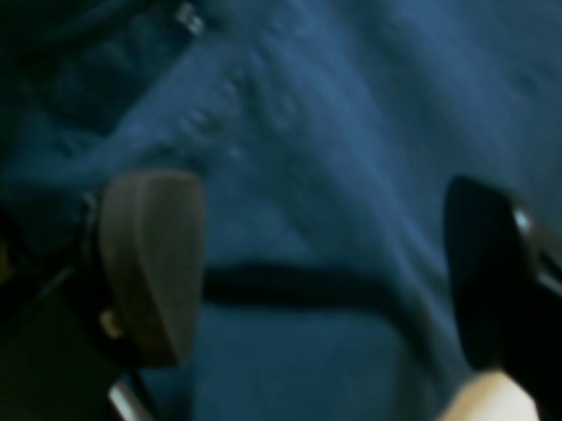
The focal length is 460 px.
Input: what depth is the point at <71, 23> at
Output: Around 20 cm
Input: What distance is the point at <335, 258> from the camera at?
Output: Around 16 cm
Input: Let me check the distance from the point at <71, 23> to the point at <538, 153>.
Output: Around 19 cm
